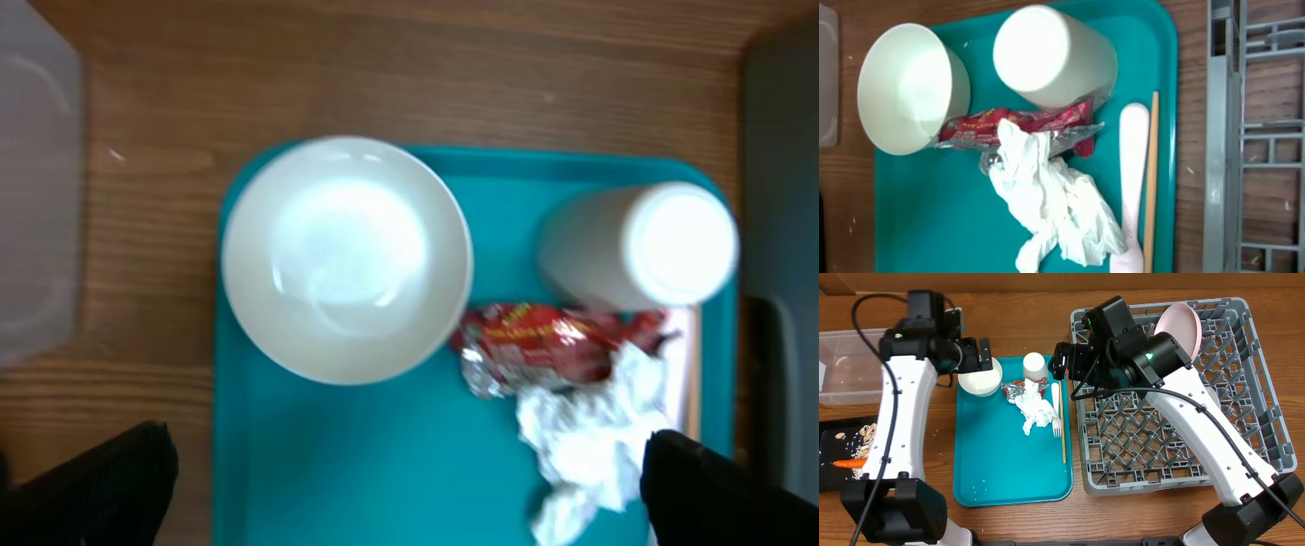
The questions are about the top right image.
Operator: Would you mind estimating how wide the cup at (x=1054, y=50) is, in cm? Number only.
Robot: 6.1
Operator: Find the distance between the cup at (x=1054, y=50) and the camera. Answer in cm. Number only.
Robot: 26.7
